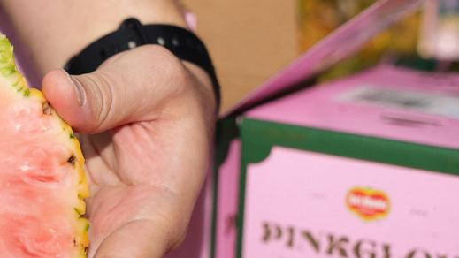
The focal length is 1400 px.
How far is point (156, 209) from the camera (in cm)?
60.6
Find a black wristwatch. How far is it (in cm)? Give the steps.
Pixel: (143, 37)
Edges: (71, 58), (209, 53)
Span in pixels = √((209 − 71)² + (58 − 53)²) = 138 px
True span ≈ 6.5 cm
Depth = focal length × true span ÷ span in pixels = 1400 × 6.5 ÷ 138 = 65.9 cm
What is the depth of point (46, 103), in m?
0.544
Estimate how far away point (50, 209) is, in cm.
54.2
